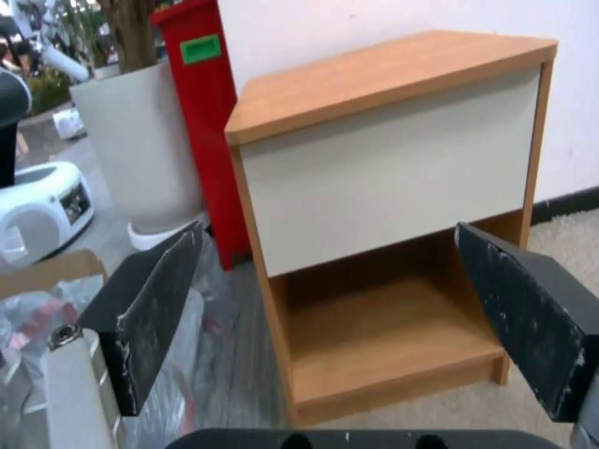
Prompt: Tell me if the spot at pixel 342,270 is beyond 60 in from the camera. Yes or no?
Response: no

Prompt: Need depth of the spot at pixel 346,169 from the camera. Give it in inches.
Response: Around 14.6 in.

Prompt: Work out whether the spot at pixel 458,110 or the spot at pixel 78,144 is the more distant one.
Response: The spot at pixel 78,144 is more distant.

